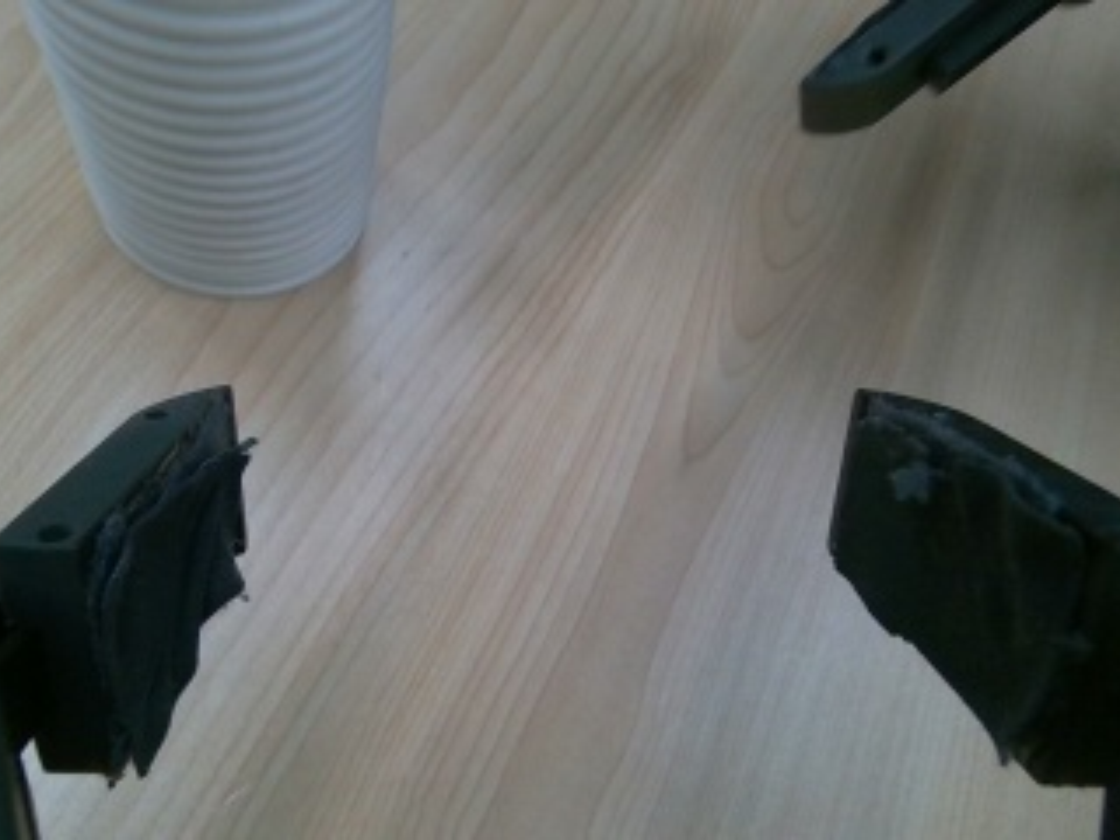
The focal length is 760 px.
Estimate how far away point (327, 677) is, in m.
0.16
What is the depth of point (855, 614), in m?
0.19
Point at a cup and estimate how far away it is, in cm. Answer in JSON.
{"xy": [218, 92], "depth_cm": 13.8}
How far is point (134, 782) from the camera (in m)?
0.15
